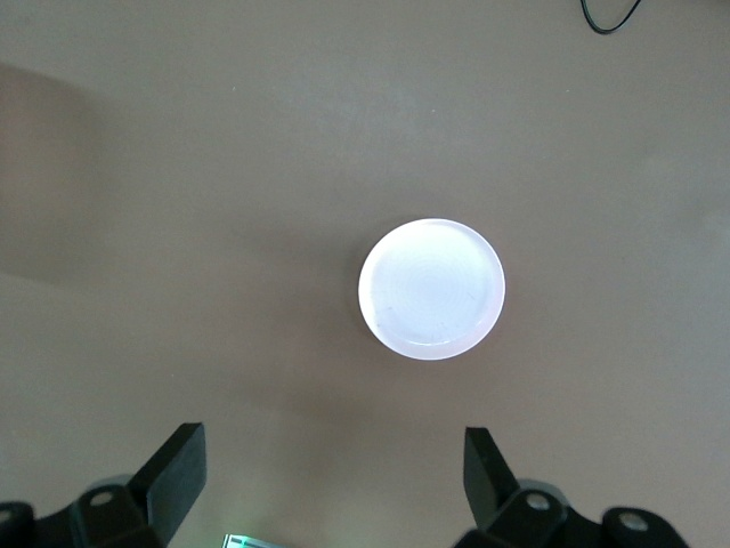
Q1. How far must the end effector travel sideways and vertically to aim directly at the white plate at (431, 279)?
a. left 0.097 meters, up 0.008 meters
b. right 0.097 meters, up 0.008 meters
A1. b

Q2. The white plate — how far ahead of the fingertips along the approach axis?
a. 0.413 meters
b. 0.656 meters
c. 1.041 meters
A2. a

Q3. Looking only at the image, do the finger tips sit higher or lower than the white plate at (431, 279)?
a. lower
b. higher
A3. a

